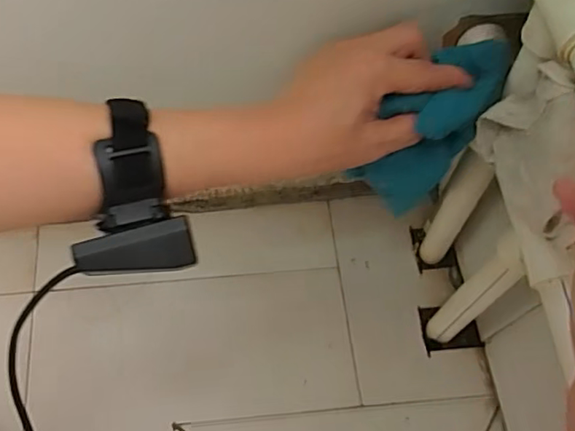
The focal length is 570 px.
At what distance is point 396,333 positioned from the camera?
21.25 inches

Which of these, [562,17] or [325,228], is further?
[325,228]

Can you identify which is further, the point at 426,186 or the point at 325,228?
the point at 325,228

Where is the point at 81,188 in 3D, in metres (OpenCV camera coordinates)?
(-0.110, -0.014, 0.300)

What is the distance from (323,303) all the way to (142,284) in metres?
0.176

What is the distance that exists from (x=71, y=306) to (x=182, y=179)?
27.7 cm

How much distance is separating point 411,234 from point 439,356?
0.124 meters

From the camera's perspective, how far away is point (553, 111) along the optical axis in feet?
1.000

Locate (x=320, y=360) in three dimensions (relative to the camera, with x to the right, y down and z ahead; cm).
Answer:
(3.0, 13.3, 52.4)

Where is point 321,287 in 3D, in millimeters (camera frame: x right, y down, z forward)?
(32, 70, 555)

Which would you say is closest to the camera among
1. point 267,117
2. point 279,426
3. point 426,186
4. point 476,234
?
point 267,117

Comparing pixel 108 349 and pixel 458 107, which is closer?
pixel 458 107

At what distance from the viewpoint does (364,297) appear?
551mm

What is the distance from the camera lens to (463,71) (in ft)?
1.183

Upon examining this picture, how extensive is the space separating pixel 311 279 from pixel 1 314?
0.297 meters

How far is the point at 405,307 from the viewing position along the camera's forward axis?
55.1 cm

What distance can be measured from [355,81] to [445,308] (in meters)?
0.256

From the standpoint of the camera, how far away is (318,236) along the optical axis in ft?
1.898

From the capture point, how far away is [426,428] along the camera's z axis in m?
0.507

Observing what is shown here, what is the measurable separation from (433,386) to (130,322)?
0.288 meters

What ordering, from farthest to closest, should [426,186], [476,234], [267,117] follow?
[476,234], [426,186], [267,117]

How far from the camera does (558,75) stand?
12.07 inches

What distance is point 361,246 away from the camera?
57.6 cm
